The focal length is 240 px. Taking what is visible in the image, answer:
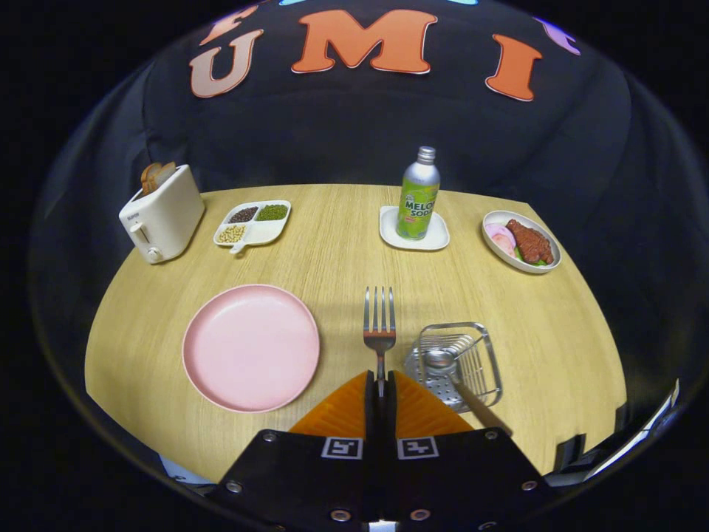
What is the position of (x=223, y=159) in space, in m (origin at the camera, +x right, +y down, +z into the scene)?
(-0.443, -0.403, 0.641)

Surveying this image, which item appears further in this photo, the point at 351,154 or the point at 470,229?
the point at 351,154

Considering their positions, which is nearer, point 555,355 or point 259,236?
point 555,355

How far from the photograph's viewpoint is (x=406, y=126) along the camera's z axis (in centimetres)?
50.9

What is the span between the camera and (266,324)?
0.308 metres

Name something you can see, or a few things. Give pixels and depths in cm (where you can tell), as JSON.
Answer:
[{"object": "pink plate", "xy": [251, 346], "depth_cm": 28.4}, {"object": "fork", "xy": [380, 340], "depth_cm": 16.4}, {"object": "wire cutlery holder", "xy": [455, 362]}]

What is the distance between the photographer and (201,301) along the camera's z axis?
0.339 m

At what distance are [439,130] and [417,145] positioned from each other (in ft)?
0.251

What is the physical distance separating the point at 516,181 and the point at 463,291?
51.5cm

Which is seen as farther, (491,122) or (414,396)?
(491,122)

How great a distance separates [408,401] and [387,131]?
2.110 ft

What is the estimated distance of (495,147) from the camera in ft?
1.646

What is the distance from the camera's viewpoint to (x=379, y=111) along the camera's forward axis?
485mm

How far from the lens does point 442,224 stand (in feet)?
1.535

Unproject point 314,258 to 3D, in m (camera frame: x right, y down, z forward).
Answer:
(-0.069, -0.015, 0.410)

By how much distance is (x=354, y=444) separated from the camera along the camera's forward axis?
0.061 meters

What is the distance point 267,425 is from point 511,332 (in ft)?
1.196

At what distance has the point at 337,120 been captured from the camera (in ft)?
1.702
